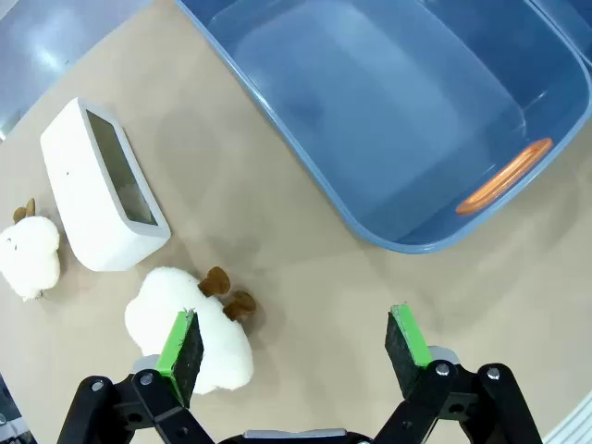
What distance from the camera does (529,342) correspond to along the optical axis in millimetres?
213

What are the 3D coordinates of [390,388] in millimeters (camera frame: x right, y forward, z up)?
(70, 222, -119)

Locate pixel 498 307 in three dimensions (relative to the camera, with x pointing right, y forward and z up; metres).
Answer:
(0.156, 0.221, -0.062)

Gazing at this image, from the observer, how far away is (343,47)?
255 millimetres

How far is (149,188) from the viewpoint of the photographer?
0.860ft

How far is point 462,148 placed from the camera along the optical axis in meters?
0.234

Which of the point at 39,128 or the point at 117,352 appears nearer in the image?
the point at 117,352

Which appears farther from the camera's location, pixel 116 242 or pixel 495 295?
pixel 495 295

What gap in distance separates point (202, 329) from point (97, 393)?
0.127 m

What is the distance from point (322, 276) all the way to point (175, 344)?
0.459 feet

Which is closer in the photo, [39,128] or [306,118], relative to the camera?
[306,118]

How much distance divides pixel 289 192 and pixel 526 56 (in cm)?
21.4

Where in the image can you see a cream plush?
[203, 324]

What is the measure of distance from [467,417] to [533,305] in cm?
18.4

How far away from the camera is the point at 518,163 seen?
0.166 metres

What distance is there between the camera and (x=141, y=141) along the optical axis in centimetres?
26.9

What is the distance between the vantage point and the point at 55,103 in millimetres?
291

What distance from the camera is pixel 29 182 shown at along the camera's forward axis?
0.282 m
